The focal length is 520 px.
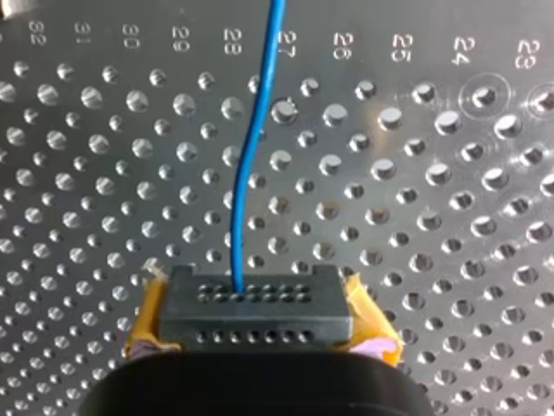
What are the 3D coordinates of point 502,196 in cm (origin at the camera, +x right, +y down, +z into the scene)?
(8.4, -0.4, 20.2)

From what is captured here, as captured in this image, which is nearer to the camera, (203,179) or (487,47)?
(487,47)

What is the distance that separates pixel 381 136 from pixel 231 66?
0.204ft

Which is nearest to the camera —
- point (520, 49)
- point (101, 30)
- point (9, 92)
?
point (520, 49)

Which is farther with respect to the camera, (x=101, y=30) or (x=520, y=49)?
(x=101, y=30)

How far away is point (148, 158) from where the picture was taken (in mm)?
221

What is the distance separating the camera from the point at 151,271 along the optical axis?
24.9 centimetres

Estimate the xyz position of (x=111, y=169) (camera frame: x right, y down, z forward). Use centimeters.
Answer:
(-7.3, -1.7, 22.7)

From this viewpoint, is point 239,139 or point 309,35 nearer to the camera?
point 309,35

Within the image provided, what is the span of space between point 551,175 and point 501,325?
0.227 ft

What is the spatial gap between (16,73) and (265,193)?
11.6cm

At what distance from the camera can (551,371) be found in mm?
234

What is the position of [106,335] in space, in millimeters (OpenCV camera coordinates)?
(-93, 69, 277)

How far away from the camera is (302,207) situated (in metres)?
0.219

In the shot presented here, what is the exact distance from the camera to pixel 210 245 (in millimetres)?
236

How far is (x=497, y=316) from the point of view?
0.741 feet

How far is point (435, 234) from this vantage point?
21.4 cm

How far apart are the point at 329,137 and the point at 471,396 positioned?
0.143 m

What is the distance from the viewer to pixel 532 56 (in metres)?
0.178

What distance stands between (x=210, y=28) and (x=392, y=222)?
0.339 feet

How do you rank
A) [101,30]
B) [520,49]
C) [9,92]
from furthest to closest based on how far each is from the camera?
[9,92]
[101,30]
[520,49]

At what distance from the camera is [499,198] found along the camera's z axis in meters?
0.202

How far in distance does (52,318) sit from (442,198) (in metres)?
0.209
